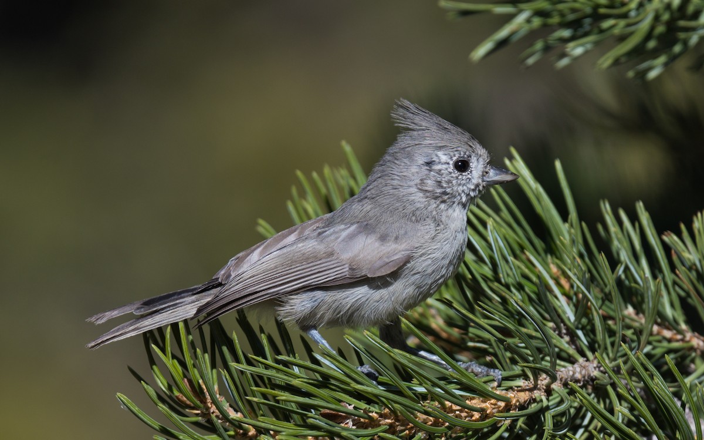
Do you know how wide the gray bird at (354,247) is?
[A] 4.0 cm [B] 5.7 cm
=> B
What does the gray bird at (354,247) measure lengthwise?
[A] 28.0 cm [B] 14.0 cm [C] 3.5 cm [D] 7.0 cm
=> B
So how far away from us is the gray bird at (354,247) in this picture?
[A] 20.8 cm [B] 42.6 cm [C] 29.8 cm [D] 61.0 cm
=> C
